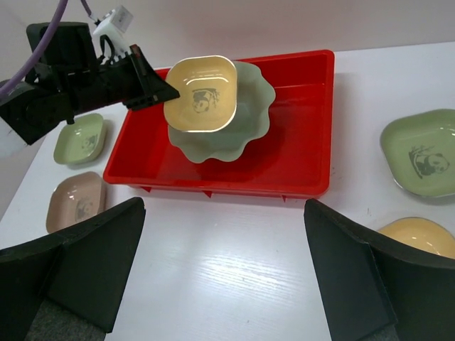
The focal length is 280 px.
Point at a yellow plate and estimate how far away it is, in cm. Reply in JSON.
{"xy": [204, 81], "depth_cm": 54.1}
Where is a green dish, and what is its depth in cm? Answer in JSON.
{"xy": [417, 142], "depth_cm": 46.8}
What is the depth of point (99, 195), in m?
0.643
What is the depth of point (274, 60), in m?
0.552
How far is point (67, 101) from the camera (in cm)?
35.2
